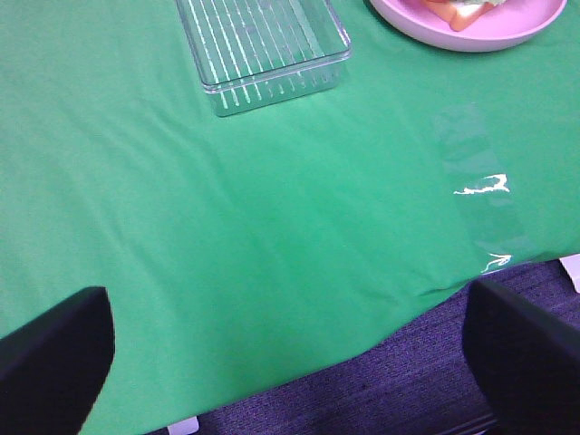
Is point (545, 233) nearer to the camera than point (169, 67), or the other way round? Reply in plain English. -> That would be point (545, 233).
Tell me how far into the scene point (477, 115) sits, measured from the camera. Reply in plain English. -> Somewhere near 41.4cm.
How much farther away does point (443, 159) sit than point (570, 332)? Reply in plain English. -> Looks like 30.4cm.
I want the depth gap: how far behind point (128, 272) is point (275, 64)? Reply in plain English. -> Depth difference is 8.9cm.
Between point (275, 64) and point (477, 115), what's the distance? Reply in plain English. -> I'd say 19.6cm.
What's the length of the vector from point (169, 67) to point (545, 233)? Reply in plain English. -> About 36.6cm, straight-line.
